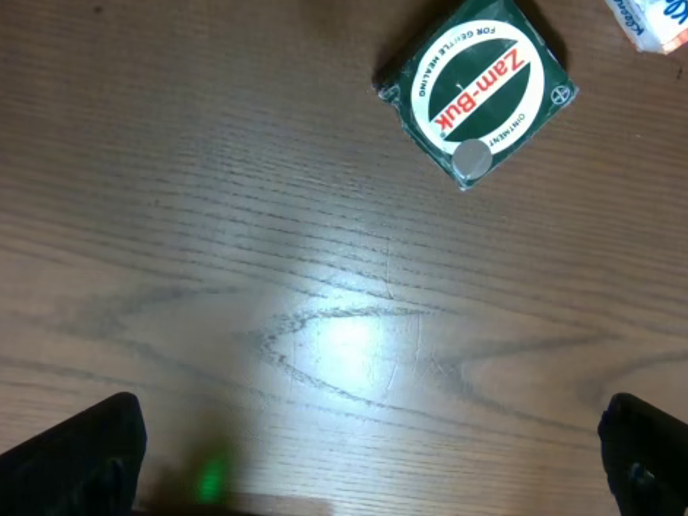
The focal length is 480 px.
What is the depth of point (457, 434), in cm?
31.5
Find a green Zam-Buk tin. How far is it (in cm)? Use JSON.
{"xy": [479, 86], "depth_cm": 19.6}
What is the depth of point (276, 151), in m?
0.230
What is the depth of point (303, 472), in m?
0.326
